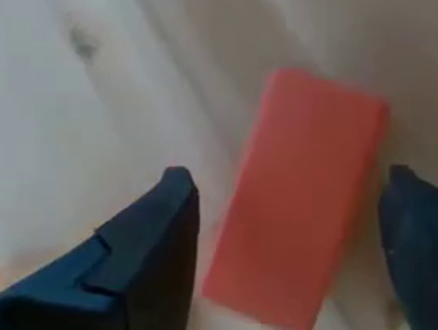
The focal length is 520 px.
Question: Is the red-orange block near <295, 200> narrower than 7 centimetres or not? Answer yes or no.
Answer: Yes

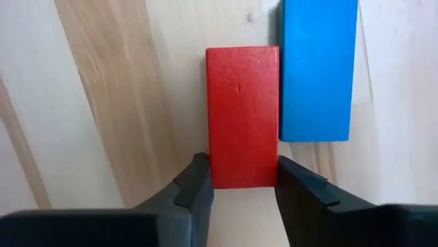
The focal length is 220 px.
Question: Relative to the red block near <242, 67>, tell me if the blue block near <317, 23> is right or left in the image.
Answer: right

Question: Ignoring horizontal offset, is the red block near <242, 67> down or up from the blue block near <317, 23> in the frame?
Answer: down

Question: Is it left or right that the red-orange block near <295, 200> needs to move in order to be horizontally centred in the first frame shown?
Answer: left

